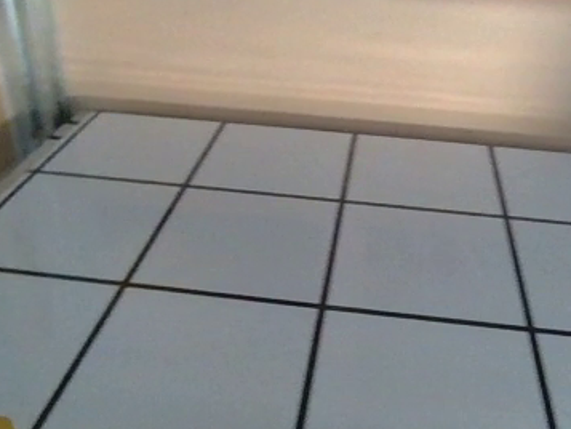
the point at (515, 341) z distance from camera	287 mm
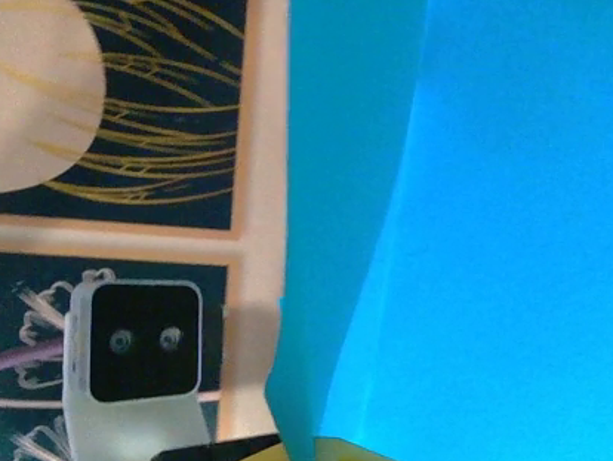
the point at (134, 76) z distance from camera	706 mm
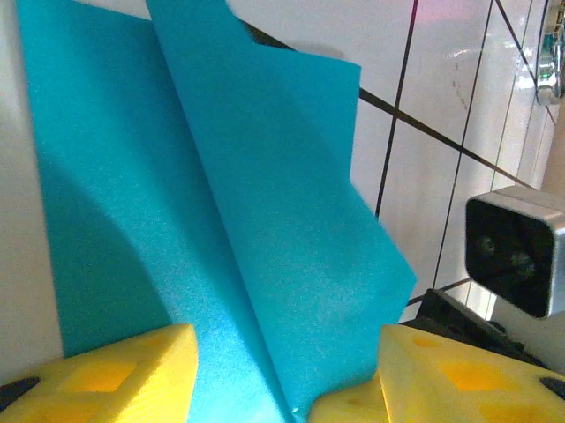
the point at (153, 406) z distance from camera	65 mm
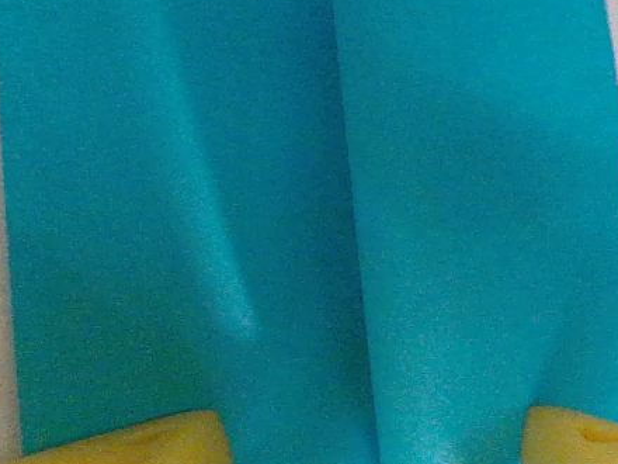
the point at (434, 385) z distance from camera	90 mm
